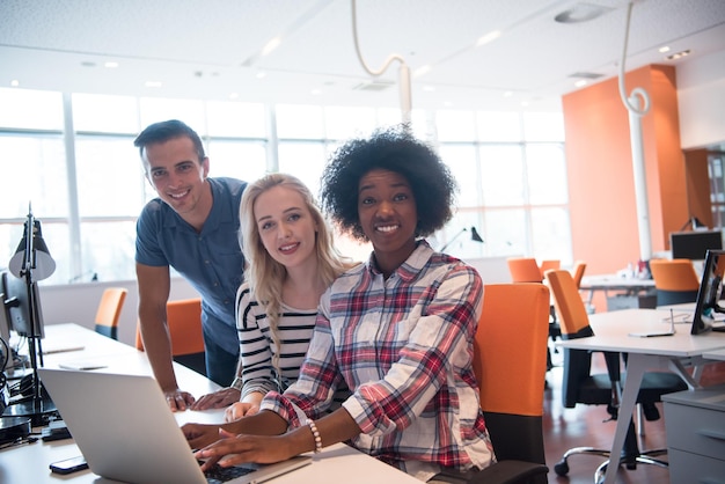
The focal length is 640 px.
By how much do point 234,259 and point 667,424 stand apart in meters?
1.74

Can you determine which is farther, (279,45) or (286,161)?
(286,161)

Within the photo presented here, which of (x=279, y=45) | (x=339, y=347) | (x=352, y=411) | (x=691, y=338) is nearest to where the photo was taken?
(x=352, y=411)

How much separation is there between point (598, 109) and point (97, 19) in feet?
23.4

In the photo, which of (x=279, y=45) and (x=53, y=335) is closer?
(x=53, y=335)

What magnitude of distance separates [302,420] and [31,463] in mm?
593

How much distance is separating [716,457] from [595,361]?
153 inches

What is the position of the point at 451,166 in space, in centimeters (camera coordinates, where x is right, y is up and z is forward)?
(26, 23, 190)

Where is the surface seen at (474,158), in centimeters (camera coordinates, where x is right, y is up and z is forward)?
(208, 156, 1184)

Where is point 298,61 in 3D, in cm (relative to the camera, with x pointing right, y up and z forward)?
(-77, 215, 760)

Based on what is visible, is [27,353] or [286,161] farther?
[286,161]

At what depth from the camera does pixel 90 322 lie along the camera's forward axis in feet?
25.5

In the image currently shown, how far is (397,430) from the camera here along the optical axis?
1383 millimetres

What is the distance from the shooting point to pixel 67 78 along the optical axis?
24.9 ft

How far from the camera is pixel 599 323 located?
11.2ft

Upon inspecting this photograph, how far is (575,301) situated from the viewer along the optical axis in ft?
10.7

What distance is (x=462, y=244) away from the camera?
1165 cm

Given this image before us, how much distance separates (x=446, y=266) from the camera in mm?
1575

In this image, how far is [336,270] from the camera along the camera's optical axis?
1.87 m

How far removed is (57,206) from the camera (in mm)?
8523

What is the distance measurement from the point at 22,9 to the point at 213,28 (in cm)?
166

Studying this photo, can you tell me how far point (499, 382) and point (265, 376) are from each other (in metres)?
0.66

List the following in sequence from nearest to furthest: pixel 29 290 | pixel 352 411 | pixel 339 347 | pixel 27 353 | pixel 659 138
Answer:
pixel 352 411
pixel 339 347
pixel 29 290
pixel 27 353
pixel 659 138
